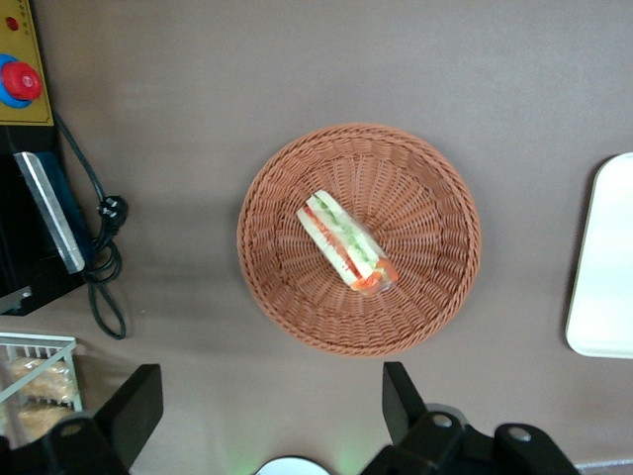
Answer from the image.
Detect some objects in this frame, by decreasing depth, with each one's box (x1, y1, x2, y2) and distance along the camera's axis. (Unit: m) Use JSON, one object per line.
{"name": "packaged bread", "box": [18, 403, 74, 441], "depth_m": 0.641}
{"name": "white plastic basket", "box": [0, 332, 83, 446], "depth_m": 0.627}
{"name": "packaged bread", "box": [10, 358, 77, 403], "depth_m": 0.612}
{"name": "black power cord", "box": [53, 112, 129, 339], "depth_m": 0.527}
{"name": "white tray", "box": [567, 153, 633, 358], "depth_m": 0.502}
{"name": "wicker basket", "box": [237, 124, 481, 356], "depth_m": 0.482}
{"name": "red emergency stop button", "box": [0, 61, 42, 101], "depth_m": 0.447}
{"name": "wrapped sandwich", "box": [297, 190, 398, 296], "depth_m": 0.416}

